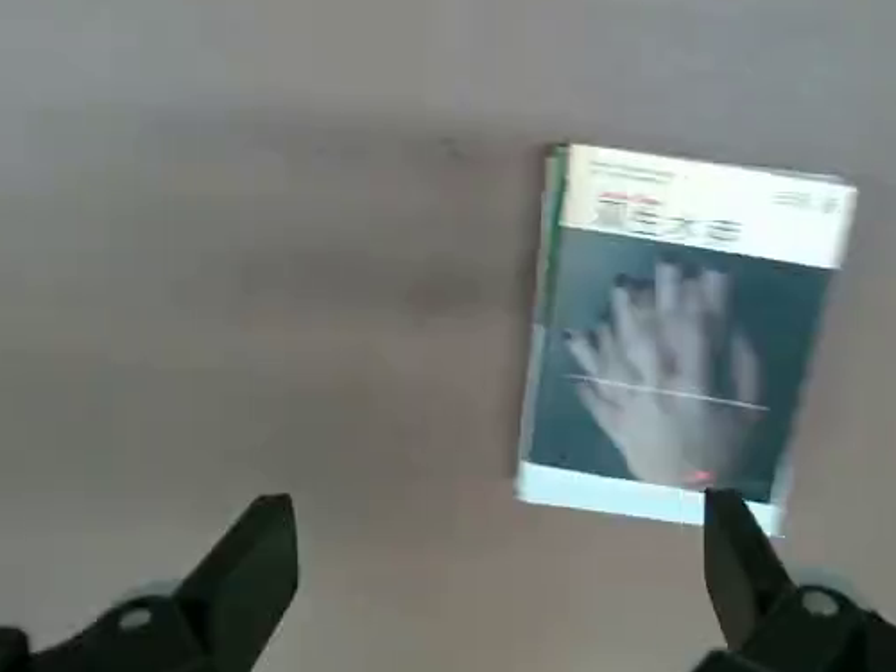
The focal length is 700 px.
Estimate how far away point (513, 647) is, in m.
0.54
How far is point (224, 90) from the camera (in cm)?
46.4
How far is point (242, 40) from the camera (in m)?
0.46
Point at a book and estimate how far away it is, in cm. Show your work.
Position in the image: (687, 271)
Endpoints: (535, 320), (810, 356)
Span in pixels = sqrt((810 - 535)^2 + (356 - 320)^2) = 277 px
Physical span: about 17.3 cm
Depth = focal length * physical span / span in pixels = 700 * 17.3 / 277 = 43.7 cm
